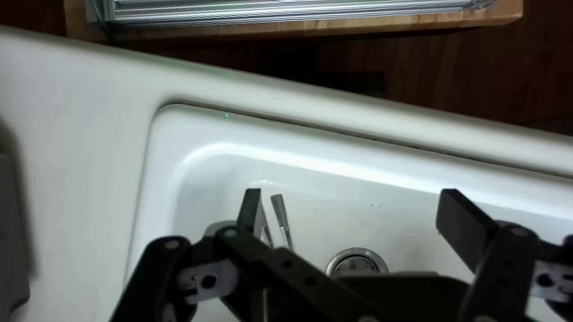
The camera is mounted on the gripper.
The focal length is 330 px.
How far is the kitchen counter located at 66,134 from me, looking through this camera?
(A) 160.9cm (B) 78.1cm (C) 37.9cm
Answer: (C)
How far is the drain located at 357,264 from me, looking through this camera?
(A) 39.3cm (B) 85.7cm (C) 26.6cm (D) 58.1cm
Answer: (D)
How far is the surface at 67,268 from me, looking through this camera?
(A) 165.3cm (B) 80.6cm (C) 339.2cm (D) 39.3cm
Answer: (D)
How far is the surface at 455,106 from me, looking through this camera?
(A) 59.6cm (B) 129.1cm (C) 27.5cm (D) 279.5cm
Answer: (B)
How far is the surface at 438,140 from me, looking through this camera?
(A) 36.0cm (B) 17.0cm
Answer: (A)
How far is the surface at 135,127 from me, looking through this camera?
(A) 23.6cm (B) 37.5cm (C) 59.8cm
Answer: (B)
